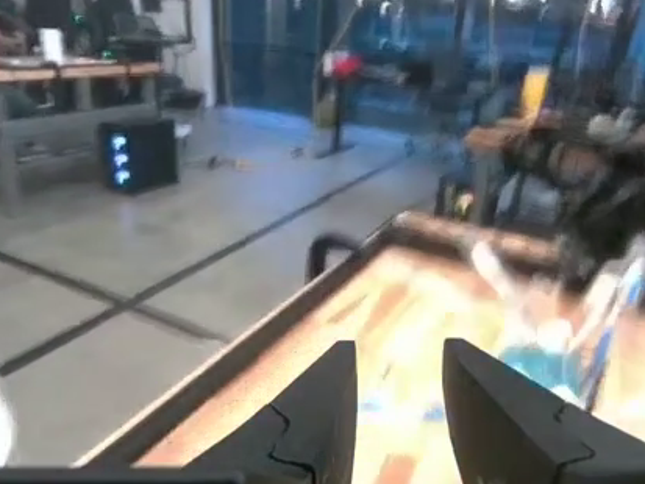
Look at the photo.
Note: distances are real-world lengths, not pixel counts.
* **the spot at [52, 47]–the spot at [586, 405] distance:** 3.64 m
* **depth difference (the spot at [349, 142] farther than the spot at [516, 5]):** 1.22 m
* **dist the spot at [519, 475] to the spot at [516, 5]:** 4.82 m
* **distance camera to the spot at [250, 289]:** 2.62 m
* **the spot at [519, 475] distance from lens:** 0.06 m
